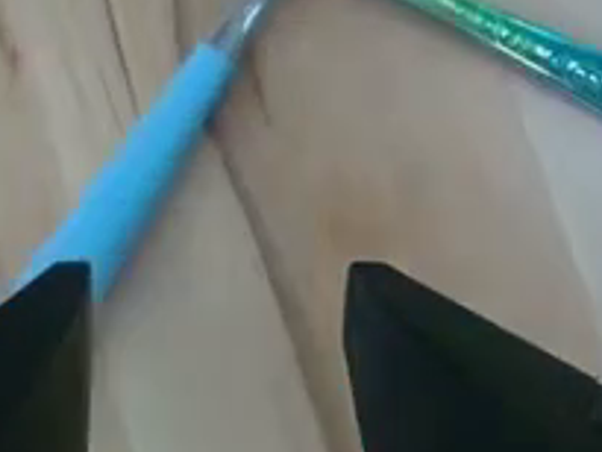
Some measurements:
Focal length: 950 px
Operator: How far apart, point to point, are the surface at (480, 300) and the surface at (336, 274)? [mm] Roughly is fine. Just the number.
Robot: 26
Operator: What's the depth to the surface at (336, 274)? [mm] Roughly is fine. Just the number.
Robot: 182
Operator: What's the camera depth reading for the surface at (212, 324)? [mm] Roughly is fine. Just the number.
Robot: 184
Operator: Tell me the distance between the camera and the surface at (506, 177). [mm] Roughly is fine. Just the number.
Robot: 179
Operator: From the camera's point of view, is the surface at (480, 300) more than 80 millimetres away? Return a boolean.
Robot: true
